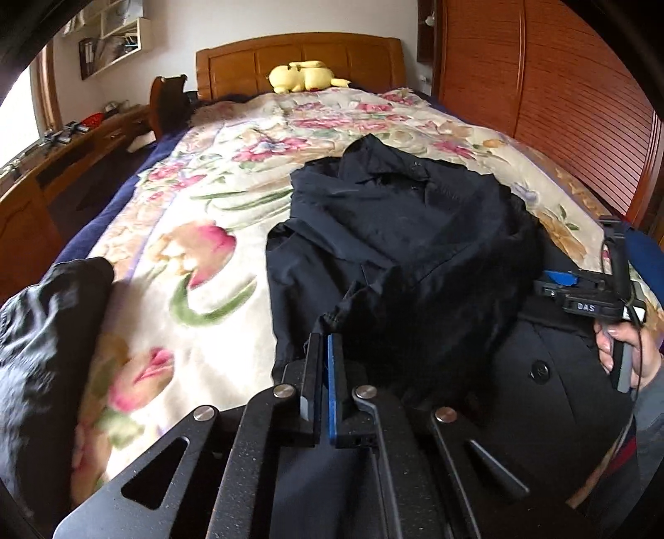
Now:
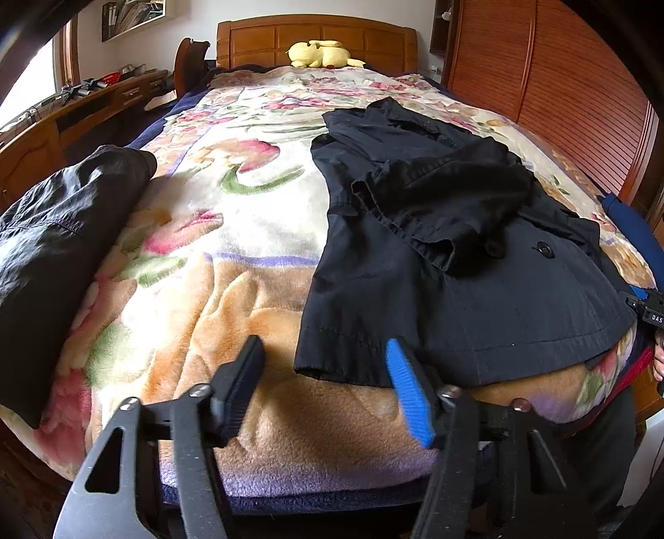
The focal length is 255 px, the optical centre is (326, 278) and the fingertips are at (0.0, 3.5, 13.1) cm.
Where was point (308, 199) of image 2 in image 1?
[255, 343]
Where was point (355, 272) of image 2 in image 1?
[288, 474]
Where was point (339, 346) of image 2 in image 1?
out of view
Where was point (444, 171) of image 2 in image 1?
[422, 291]
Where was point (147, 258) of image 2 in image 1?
[114, 413]
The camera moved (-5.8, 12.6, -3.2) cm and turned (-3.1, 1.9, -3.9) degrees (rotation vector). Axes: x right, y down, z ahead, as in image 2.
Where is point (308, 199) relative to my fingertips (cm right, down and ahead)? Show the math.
In image 1: (255, 343)
Lens distortion: small
Without the rotation = (255, 343) rotated by (3.1, -1.9, 3.9) degrees = (243, 324)
Shift in y = 324 - 199 = 125 px
Pixels from centre = 324 - 278 = 46 px
Depth = (focal length * move down - pixels from centre * move ahead) / shift = (255 * 12.6 - 46 * (-3.2)) / 125 = (3213 - (-147.2)) / 125 = 3360.2 / 125 = 26.9 cm
Right of the camera: about -1.9 cm
Down from the camera: about -8.7 cm
From the fingertips = (right, down, depth) - fingertips = (-1.9, -8.7, 26.9) - (0.0, 3.5, 13.1) = (-1.9, -12.2, 13.8) cm
Between the fingers? no
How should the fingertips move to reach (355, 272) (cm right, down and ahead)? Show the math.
In image 1: (288, 474)
Lens distortion: too large to triangulate
Estimated depth: about 17.2 cm
Right of the camera = (x - centre x) * depth / focal length = (355 - 326) * 17.2 / 255 = 2.0 cm
Down from the camera = (y - centre y) * depth / focal length = (272 - 278) * 17.2 / 255 = -0.4 cm
From the fingertips = (right, down, depth) - fingertips = (2.0, -0.4, 17.2) - (0.0, 3.5, 13.1) = (2.0, -3.9, 4.1) cm
Between the fingers? no
